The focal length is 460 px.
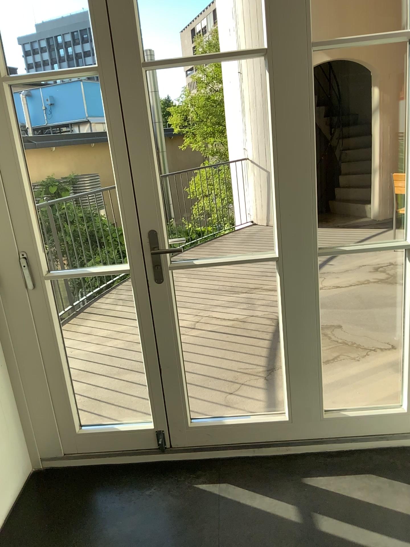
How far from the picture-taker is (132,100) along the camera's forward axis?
1.72m

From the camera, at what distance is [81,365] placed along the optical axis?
277 centimetres

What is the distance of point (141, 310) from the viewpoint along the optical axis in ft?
6.46

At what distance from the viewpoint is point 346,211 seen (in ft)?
14.1

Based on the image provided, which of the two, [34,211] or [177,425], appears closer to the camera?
[34,211]

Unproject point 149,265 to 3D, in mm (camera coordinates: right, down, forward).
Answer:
(-236, -29, 1909)

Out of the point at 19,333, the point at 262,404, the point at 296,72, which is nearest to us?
the point at 296,72

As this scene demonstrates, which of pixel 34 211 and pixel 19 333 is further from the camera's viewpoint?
pixel 19 333

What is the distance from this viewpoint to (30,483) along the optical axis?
2111mm

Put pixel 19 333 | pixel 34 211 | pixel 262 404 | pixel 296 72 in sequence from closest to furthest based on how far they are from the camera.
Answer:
pixel 296 72 → pixel 34 211 → pixel 19 333 → pixel 262 404

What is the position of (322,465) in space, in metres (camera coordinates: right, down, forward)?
(0.52, 0.87, 2.04)

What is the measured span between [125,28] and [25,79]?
43cm

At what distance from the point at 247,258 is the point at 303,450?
0.97 metres

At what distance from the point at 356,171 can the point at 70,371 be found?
3219mm

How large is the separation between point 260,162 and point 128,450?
1.47 meters

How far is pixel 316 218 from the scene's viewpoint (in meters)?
1.90

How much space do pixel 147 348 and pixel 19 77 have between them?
1.20 metres

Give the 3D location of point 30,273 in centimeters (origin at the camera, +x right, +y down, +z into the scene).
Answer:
(-75, 1, 193)

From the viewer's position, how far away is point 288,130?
1.73 metres

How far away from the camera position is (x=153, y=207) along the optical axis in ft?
6.05

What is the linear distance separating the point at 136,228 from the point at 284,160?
0.65m

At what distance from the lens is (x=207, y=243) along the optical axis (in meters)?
2.07

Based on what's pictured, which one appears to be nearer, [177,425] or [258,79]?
[258,79]
